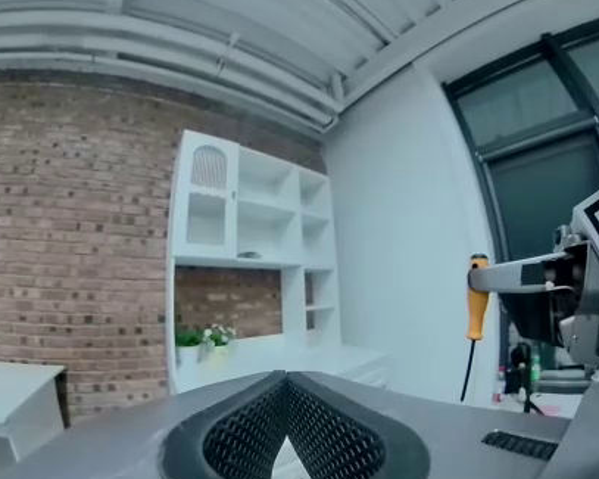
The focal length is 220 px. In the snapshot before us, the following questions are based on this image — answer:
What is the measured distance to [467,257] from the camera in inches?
43.05

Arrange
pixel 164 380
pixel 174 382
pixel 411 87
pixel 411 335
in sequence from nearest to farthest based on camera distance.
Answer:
pixel 174 382
pixel 164 380
pixel 411 335
pixel 411 87

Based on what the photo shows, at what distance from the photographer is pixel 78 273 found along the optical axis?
785 mm

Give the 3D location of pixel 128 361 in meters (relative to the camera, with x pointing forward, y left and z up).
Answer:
(0.835, 0.857, -0.606)

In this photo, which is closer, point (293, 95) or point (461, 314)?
point (461, 314)

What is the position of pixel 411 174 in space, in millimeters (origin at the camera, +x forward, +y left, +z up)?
(1410, -744, 438)

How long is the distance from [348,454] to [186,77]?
5.996 feet

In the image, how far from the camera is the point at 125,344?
2.794 ft

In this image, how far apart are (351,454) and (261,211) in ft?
4.224

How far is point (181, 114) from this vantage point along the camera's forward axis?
4.313 feet

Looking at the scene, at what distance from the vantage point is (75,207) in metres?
0.828

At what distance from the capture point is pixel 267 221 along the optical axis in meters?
1.469

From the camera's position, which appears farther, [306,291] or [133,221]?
[306,291]

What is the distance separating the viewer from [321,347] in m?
1.282

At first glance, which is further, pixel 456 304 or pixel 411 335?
pixel 411 335

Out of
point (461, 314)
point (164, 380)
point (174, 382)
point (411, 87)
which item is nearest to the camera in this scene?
point (174, 382)

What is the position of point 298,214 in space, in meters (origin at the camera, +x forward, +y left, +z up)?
(1.357, 0.008, 0.153)

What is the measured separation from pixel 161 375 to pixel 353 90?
2.423 meters

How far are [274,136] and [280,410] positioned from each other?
195.9cm

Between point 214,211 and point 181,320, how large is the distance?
0.619 m

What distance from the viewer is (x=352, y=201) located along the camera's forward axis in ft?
5.806

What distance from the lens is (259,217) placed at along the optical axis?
1380mm

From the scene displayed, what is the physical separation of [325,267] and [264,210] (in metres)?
0.523
